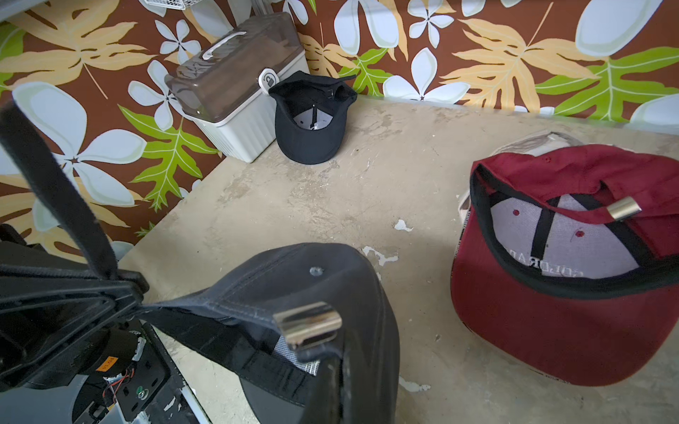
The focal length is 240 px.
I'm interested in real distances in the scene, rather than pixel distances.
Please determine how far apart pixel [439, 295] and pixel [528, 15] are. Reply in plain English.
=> Estimated: 47.4 centimetres.
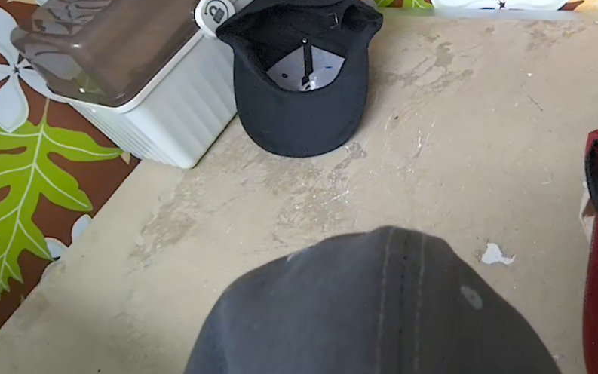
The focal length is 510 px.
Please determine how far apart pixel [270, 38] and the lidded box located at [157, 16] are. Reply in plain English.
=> Estimated: 14.8 centimetres.
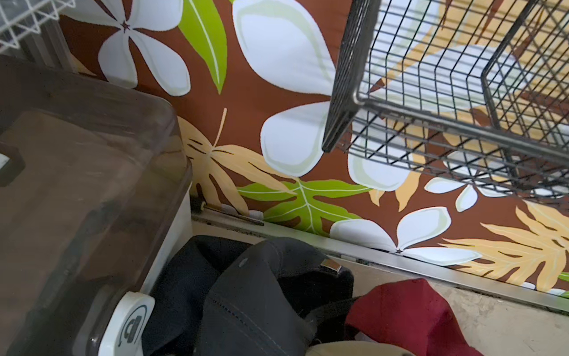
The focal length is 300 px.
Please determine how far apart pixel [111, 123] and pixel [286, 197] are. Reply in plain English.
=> Estimated: 25.0 centimetres.
